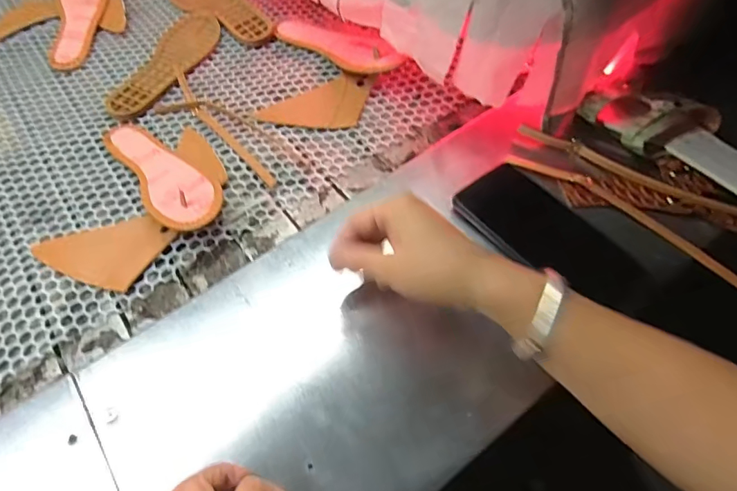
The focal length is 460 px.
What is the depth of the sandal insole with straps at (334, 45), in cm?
60.8
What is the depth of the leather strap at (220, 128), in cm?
56.6
